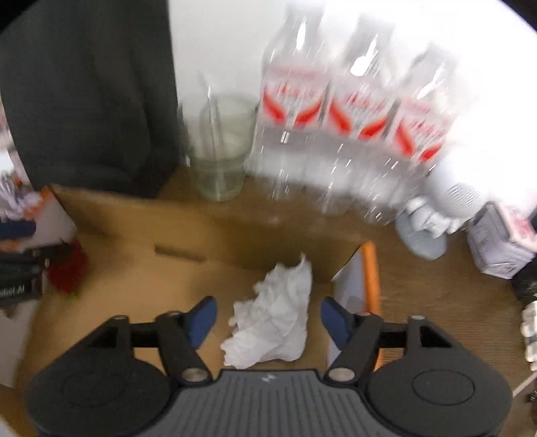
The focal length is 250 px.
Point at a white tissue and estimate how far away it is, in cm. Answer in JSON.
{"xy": [269, 322], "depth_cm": 17.7}
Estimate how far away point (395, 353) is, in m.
0.194
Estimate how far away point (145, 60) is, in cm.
17.7
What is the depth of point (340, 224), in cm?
28.2
